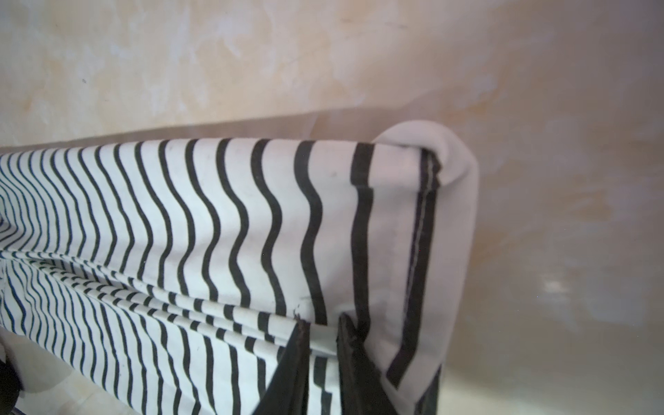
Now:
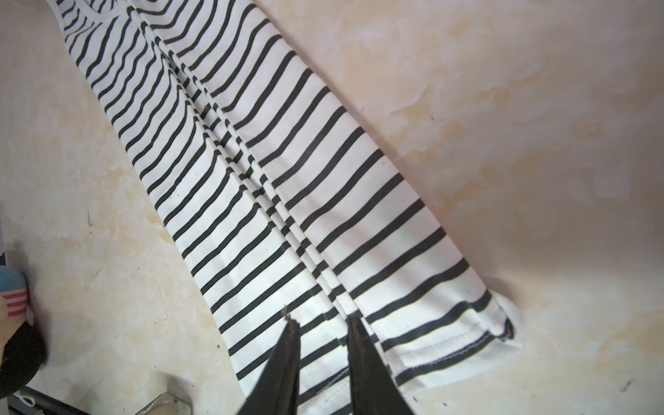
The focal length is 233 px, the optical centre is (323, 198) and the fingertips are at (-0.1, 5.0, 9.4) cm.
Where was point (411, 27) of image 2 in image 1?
[283, 14]
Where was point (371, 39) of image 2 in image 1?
[233, 37]
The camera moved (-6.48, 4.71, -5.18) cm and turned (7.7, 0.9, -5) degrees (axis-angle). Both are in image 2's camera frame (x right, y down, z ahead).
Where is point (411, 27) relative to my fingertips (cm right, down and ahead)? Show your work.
Same point in image 1: (283, 14)
Lens distortion: small
Corrected for the turn = (283, 14) rotated by (-7.7, -0.9, 5) degrees = (296, 57)
Parallax in x = 296 - 411 = -115 px
Pixels from centre = 296 - 323 = -27 px
Depth = (focal length * move right - pixels from centre * move ahead) / parallax = (233 * (-6.48) - (-27) * (-5.18)) / (-115) = (-1509.84 - 139.86) / (-115) = -1649.7 / (-115) = 14.3 cm
Right of the camera: about 5.4 cm
Down from the camera: about -9.8 cm
Offset = (right, down, depth) - fingertips = (5.4, -9.8, 14.3) - (-0.1, 5.0, 9.4) = (5.5, -14.8, 4.9) cm
Between the fingers? no
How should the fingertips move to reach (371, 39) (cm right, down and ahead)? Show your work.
Same point in image 1: (233, 37)
Lens distortion: small
Corrected for the turn = (233, 37) rotated by (-7.7, -0.9, 5) degrees = (248, 72)
Parallax in x = 248 - 371 = -123 px
Pixels from centre = 248 - 323 = -75 px
Depth = (focal length * move right - pixels from centre * move ahead) / parallax = (233 * (-6.48) - (-75) * (-5.18)) / (-123) = (-1509.84 - 388.5) / (-123) = -1898.34 / (-123) = 15.4 cm
Right of the camera: about 3.2 cm
Down from the camera: about -9.8 cm
Offset = (right, down, depth) - fingertips = (3.2, -9.8, 15.4) - (-0.1, 5.0, 9.4) = (3.3, -14.8, 6.0) cm
Between the fingers? no
